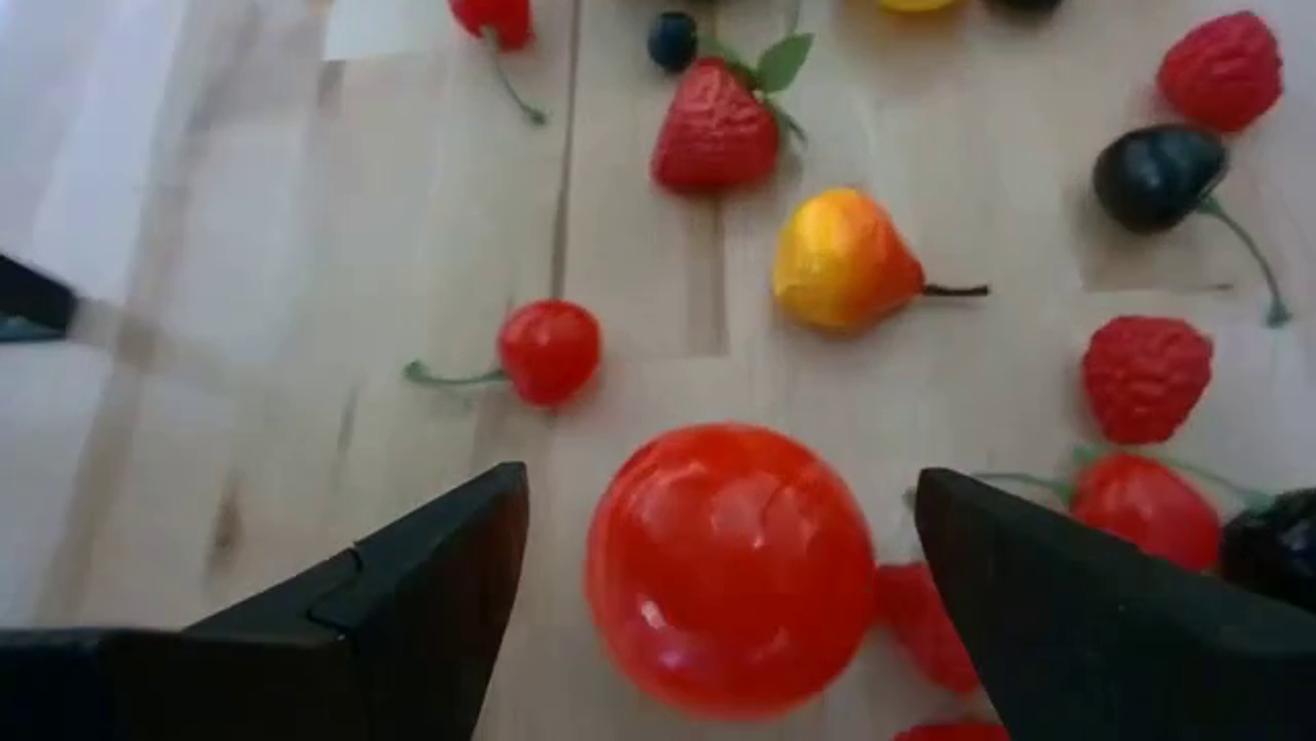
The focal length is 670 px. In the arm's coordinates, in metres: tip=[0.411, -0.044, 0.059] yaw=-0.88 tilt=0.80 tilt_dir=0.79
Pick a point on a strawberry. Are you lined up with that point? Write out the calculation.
Strawberry: pixel (716, 134)
Where the gripper would land if it went straight down: (726, 502)
Error right in the image ≈ 0.000 m
Error up in the image ≈ 0.093 m
Image right, in the arm's axes = (cos(yaw), sin(yaw)) = (cos(-0.88), sin(-0.88)) = (0.637, -0.771)
Image up, in the arm's axes = (-sin(yaw), cos(yaw)) = (0.771, 0.637)
Move = error right · image right + error up · image up = 0.000 · (0.637, -0.771) + 0.093 · (0.771, 0.637) = (0.072, 0.059) m
Goal = tip + move = (0.411, -0.044) + (0.072, 0.059) = (0.483, 0.015) m
Distance to move = √(0.072² + 0.059²) = 0.093 m
Lined up (within 0.02 m)? 0.093 ≥ 0.02, so no
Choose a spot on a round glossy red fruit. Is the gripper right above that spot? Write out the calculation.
Round glossy red fruit: pixel (733, 567)
Where the gripper would land if it went straight down: (726, 502)
Error right in the image ≈ 0.000 m
Error up in the image ≈ -0.011 m
Image right, in the arm's axes = (cos(yaw), sin(yaw)) = (cos(-0.88), sin(-0.88)) = (0.637, -0.771)
Image up, in the arm's axes = (-sin(yaw), cos(yaw)) = (0.771, 0.637)
Move = error right · image right + error up · image up = 0.000 · (0.637, -0.771) + (-0.011) · (0.771, 0.637) = (-0.008, -0.007) m
Goal = tip + move = (0.411, -0.044) + (-0.008, -0.007) = (0.403, -0.051) m
Distance to move = √((-0.008)² + (-0.007)²) = 0.011 m
Lined up (within 0.02 m)? 0.011 < 0.02, so yes
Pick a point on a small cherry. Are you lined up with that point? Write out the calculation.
Small cherry: pixel (550, 348)
Where the gripper would land if it went straight down: (726, 502)
Error right in the image ≈ -0.039 m
Error up in the image ≈ 0.042 m
Image right, in the arm's axes = (cos(yaw), sin(yaw)) = (cos(-0.88), sin(-0.88)) = (0.637, -0.771)
Image up, in the arm's axes = (-sin(yaw), cos(yaw)) = (0.771, 0.637)
Move = error right · image right + error up · image up = -0.039 · (0.637, -0.771) + 0.042 · (0.771, 0.637) = (0.008, 0.057) m
Goal = tip + move = (0.411, -0.044) + (0.008, 0.057) = (0.419, 0.013) m
Distance to move = √(0.008² + 0.057²) = 0.058 m
Lined up (within 0.02 m)? 0.058 ≥ 0.02, so no
